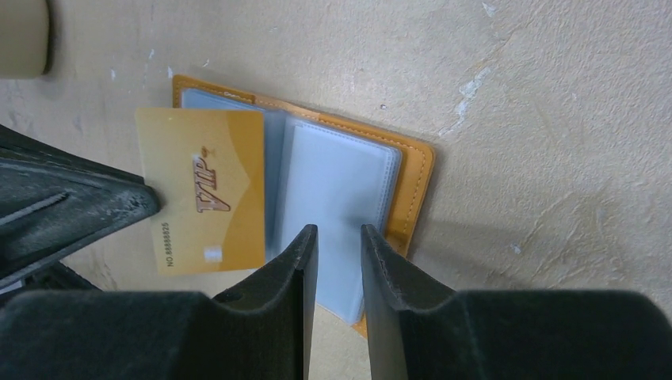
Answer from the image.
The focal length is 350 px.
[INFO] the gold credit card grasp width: 0.048 meters
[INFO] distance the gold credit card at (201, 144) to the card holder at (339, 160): 0.063 meters
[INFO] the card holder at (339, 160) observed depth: 0.153 meters
